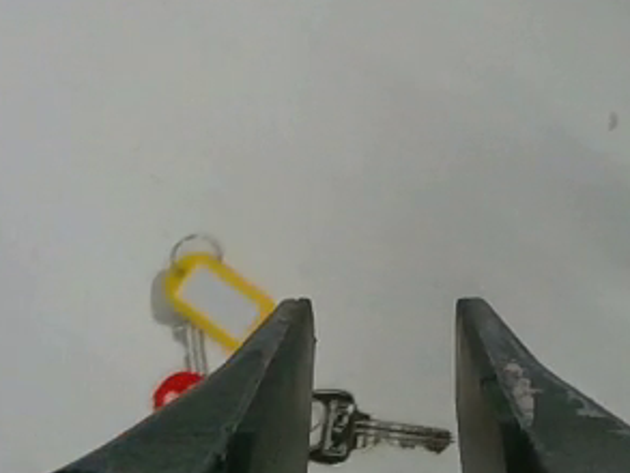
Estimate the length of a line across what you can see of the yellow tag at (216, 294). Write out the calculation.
True span ≈ 2.2 cm
Edge pixels: (195, 323), (234, 271)
Span in pixels = √((234 - 195)² + (323 - 271)²) = 65 px
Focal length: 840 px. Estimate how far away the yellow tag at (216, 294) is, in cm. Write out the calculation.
Distance from the camera = focal length × true span / span in pixels = 840 × 2.2 / 65 = 28.4 cm
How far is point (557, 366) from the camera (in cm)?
27.7
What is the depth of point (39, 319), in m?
0.30
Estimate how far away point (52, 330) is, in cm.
30.3
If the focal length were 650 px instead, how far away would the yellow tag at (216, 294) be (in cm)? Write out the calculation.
Distance from the camera = focal length × true span / span in pixels = 650 × 2.2 / 65 = 22.0 cm
